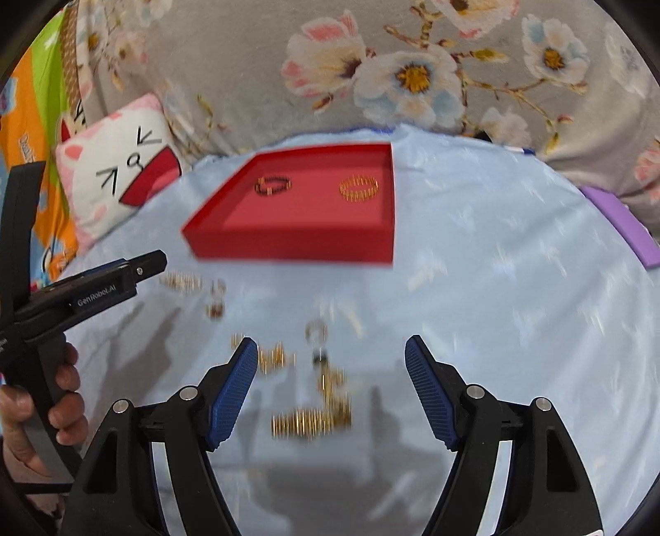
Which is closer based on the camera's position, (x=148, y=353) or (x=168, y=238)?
(x=148, y=353)

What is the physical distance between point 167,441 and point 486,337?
0.212 metres

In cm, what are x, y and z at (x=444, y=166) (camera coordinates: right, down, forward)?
(18.4, -18.0, 35.9)

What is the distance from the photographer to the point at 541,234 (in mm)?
244

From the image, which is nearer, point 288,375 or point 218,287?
point 288,375

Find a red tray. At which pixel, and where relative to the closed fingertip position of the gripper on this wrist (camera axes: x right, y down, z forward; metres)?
(288, 245), offset (-0.044, -0.068, 0.118)

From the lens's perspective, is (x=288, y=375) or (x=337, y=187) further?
(x=337, y=187)

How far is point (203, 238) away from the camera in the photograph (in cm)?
26.2

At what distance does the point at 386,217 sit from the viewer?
0.301 metres

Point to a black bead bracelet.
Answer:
(272, 186)

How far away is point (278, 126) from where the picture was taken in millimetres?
511

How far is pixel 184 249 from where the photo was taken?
0.320 metres

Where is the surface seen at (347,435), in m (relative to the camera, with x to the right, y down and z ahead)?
(0.010, 0.102, 0.142)

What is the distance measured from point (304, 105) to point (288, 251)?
15.80 inches

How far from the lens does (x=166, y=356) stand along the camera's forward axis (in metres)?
0.198

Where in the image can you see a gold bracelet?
[359, 188]

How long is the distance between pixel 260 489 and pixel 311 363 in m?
0.103

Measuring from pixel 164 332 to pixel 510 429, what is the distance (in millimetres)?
282

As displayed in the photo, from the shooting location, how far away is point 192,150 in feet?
1.919

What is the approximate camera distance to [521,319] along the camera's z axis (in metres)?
0.178
